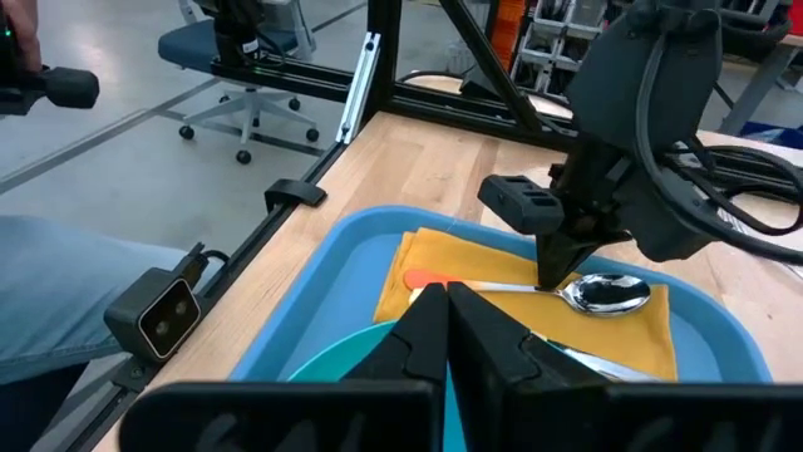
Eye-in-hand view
Would a gripper starting at the right edge of the image have more or less risk of hitting the yellow napkin located at (629, 339) than one at the left edge?
More
Sweeping your eyes across from the right edge, would the spoon located at (606, 294) be seen after or before the midpoint?
Before
A person stands in front of the camera, facing it. Which of their hands, right or left, is farther from the spoon located at (606, 294)?
Right
In the picture, is moving to the yellow napkin located at (629, 339) from the centre a move towards or away from the right edge?
Towards
